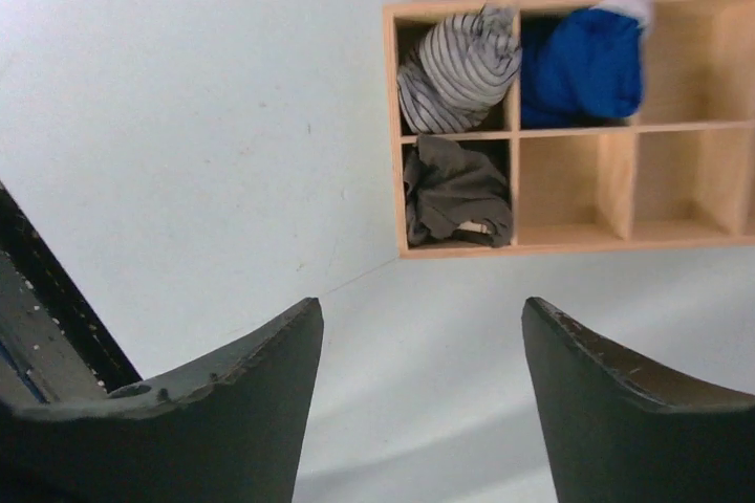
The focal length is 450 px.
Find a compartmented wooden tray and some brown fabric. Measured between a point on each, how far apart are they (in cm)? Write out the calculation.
Compartmented wooden tray: at (727, 168), depth: about 29.9 cm
Brown fabric: at (455, 183), depth: about 28.3 cm
Difference across the image: about 18.3 cm
Depth difference = 29.9 - 28.3 = 1.6 cm
Straight-line distance = sqrt(difference across the image^2 + depth difference^2) = sqrt(18.3^2 + 1.6^2) = 18.4 cm
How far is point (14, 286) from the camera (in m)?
0.376
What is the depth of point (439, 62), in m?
0.267
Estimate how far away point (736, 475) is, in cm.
5.3
